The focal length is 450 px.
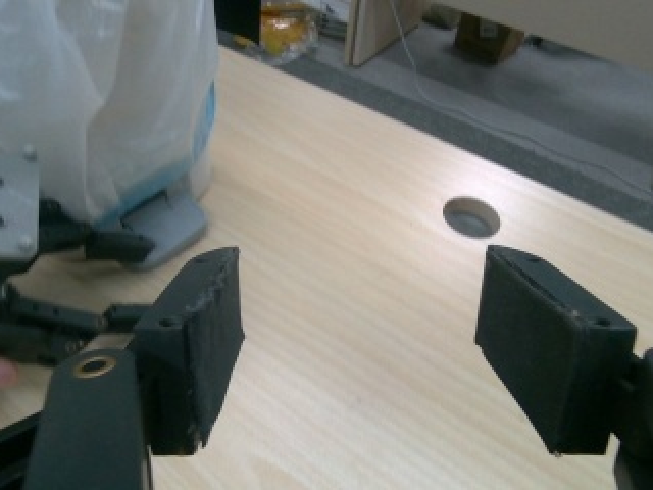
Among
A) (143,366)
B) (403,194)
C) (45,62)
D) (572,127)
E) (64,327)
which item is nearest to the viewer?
(143,366)

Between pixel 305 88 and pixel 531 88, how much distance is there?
5.081ft

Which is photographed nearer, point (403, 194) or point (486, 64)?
point (403, 194)

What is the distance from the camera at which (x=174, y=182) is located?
341mm

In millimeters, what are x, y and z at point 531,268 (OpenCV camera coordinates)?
(40, 5, 87)

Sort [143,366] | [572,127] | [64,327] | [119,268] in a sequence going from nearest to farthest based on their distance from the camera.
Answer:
1. [143,366]
2. [64,327]
3. [119,268]
4. [572,127]

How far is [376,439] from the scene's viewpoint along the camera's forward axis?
0.265 metres

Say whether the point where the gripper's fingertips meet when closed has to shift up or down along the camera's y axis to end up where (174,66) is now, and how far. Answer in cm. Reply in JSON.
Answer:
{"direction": "up", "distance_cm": 11.1}

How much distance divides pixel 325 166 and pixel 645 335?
0.286 meters

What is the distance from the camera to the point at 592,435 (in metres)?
0.073

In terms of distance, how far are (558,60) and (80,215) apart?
2129 millimetres

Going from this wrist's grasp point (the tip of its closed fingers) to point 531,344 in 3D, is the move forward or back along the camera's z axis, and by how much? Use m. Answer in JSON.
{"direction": "back", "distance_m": 0.032}

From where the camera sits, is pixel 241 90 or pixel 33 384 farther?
pixel 241 90

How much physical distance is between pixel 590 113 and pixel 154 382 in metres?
1.956

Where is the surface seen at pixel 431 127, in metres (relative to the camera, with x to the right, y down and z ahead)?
(0.357, -0.399, 1.512)

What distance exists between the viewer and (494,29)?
1.768m

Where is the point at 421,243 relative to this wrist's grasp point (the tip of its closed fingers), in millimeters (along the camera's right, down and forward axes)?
(70, -7, 250)

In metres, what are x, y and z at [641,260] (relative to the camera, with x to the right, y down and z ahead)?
(0.263, 0.013, 0.371)

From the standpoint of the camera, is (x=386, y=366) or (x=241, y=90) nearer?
(x=386, y=366)

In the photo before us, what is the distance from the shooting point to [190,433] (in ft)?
0.236

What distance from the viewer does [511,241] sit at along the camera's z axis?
0.372 metres

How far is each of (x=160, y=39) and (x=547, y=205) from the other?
0.343m

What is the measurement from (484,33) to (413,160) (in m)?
1.678

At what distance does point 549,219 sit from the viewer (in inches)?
15.46

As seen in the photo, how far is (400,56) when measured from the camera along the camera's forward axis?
1794mm

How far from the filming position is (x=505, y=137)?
4.971 ft

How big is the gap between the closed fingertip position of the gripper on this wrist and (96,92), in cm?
18.5
